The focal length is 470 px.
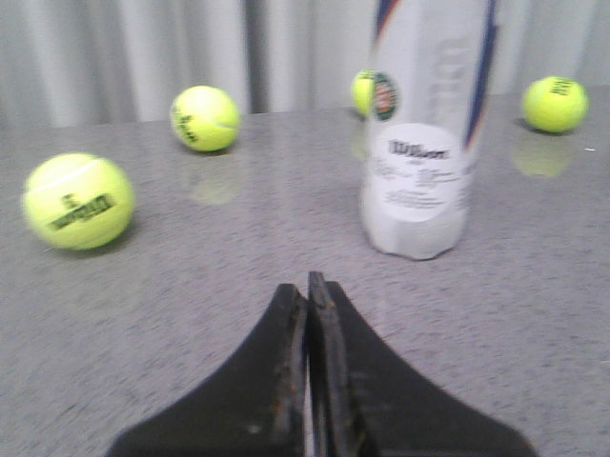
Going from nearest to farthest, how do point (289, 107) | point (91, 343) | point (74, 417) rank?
point (74, 417), point (91, 343), point (289, 107)

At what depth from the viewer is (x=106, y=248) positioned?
13.43 inches

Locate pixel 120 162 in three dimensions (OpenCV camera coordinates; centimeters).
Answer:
(-18.9, -4.6, 47.8)

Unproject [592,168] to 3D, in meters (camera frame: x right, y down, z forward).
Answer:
(0.293, -0.039, 0.483)

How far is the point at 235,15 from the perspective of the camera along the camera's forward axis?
1.881ft

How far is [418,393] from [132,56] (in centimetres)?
57.9

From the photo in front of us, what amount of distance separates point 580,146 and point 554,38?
1.067ft

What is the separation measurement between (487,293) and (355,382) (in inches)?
10.14

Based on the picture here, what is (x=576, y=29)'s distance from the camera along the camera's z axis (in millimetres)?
769

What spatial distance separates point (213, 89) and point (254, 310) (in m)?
0.28

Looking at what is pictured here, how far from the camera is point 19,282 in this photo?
0.31 metres

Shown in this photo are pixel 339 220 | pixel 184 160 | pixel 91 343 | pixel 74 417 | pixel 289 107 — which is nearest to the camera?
pixel 74 417

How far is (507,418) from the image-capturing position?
0.22m

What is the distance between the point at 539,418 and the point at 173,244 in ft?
0.83

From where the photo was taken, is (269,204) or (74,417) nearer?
(74,417)

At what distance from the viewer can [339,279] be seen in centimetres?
31.6

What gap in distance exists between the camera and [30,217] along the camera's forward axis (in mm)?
312

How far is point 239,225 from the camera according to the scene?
37.4 cm

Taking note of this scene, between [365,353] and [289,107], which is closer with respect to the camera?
[365,353]

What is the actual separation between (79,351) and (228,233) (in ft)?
0.45

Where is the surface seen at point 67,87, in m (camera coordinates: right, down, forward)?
(-0.282, -0.142, 0.556)

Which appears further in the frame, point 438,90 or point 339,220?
point 339,220

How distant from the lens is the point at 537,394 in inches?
9.29
